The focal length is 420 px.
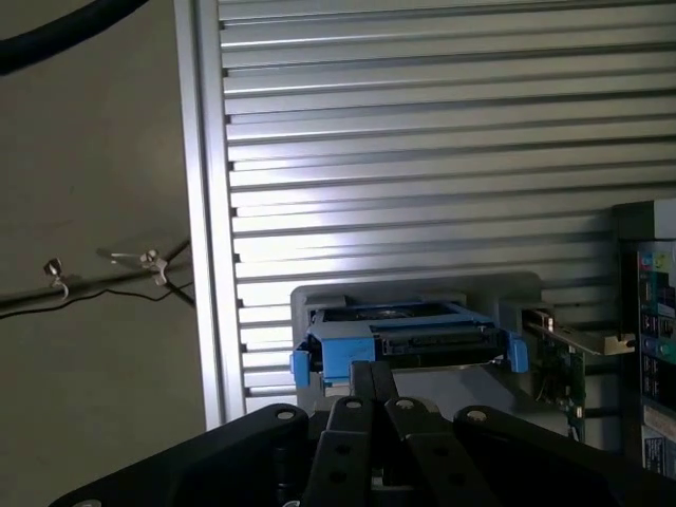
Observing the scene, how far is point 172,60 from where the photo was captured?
1.21 metres

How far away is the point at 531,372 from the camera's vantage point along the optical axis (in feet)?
1.12

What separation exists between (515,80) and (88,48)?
1328 millimetres

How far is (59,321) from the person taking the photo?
1236 mm

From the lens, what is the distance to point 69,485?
1.26 meters

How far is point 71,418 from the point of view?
4.088ft

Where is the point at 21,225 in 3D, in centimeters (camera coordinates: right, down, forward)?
(-95.2, -9.8, 123.8)

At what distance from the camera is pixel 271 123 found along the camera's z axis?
1.185 ft

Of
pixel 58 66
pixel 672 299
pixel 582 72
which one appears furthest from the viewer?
pixel 58 66

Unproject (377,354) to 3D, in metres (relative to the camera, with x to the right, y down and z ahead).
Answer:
(0.020, 0.048, 0.209)

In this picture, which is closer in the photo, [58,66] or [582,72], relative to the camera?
[582,72]

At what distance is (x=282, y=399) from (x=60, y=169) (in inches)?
48.15

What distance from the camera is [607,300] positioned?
367 mm

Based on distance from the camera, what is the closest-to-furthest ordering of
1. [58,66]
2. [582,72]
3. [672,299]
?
[672,299]
[582,72]
[58,66]

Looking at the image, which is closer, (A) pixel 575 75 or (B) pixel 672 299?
(B) pixel 672 299

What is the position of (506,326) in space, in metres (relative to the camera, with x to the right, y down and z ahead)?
(0.140, 0.057, 0.343)

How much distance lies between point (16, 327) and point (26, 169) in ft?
1.57

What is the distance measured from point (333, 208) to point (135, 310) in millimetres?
1064

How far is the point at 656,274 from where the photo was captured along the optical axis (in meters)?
0.33

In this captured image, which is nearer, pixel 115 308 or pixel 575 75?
pixel 575 75

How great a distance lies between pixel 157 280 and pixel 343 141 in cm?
60.8

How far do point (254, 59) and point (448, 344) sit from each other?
293mm

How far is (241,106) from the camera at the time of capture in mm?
361
